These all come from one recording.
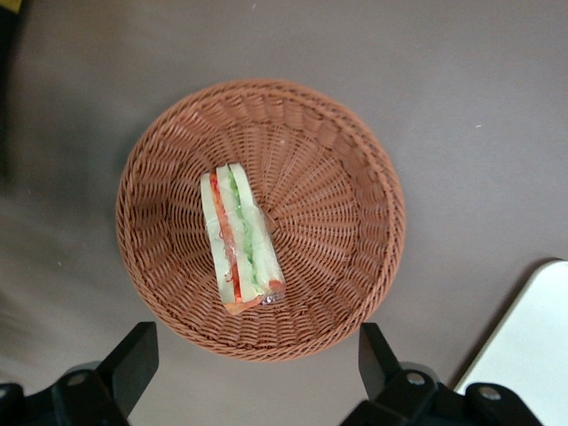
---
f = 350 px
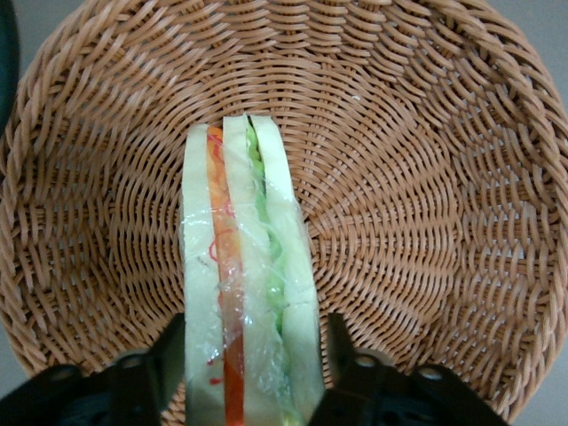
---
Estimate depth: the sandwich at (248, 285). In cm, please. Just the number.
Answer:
13.1
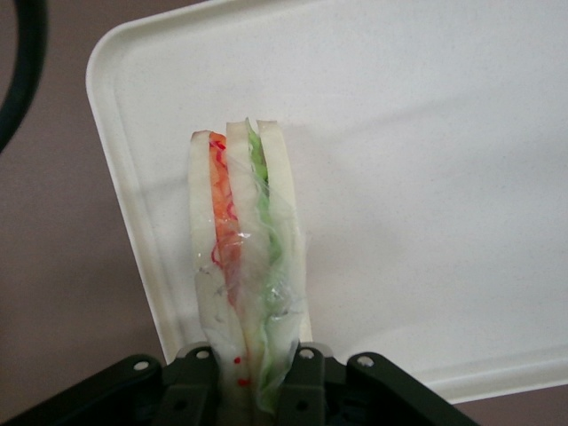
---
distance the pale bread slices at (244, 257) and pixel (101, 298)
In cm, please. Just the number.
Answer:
16.2
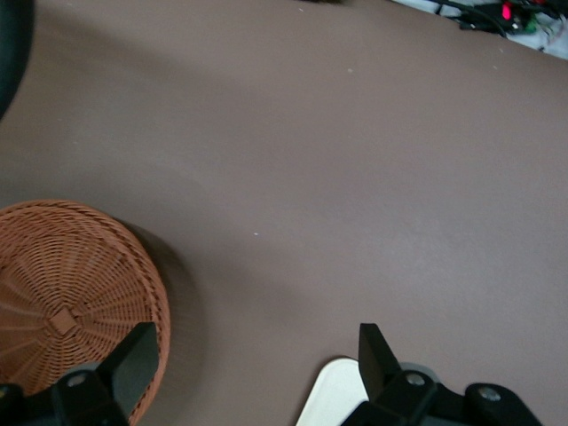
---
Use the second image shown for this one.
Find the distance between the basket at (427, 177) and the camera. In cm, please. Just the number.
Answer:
20.0
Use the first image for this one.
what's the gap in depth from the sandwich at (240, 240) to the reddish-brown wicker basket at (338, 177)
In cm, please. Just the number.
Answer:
6.0
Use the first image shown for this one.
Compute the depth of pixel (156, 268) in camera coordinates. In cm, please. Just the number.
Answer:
38.2
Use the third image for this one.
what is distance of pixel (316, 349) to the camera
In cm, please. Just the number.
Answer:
12.0
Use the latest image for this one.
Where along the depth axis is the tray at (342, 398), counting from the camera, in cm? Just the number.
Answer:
40.3
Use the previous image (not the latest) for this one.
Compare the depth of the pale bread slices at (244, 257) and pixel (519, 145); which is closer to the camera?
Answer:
pale bread slices at (244, 257)
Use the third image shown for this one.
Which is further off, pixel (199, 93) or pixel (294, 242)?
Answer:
pixel (199, 93)
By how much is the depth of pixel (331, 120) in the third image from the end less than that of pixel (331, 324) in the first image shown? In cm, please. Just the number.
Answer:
17.5
